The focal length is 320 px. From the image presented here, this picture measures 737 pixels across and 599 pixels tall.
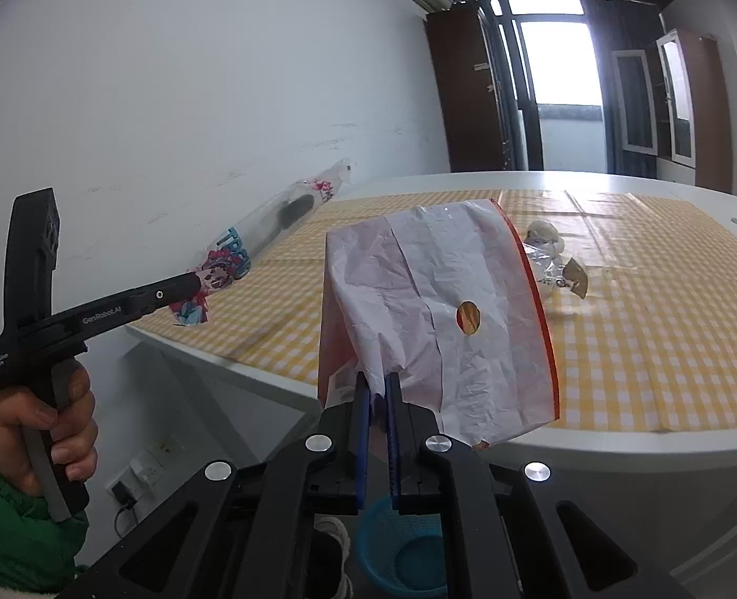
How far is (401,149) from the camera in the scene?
163.7 centimetres

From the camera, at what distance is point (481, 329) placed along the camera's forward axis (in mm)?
149

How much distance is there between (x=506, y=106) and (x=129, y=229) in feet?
9.822

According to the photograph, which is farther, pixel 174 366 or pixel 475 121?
pixel 475 121

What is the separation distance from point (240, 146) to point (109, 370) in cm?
68.1

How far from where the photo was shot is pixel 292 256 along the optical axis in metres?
0.605

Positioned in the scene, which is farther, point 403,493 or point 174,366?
point 174,366

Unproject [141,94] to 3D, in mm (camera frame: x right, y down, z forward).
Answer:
(-542, -489, 501)

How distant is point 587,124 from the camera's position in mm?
2470

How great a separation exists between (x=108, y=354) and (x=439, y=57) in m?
2.703

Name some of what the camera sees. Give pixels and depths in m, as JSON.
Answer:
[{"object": "wall socket", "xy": [145, 471], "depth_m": 0.558}]

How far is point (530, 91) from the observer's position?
8.256ft

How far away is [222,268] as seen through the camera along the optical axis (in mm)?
233

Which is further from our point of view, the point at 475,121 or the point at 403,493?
the point at 475,121

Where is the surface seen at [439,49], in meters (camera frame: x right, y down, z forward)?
(0.538, -1.953, 1.901)

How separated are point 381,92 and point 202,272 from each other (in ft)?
5.278

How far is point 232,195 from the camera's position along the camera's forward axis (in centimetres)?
79.9

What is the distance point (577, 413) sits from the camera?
177 mm
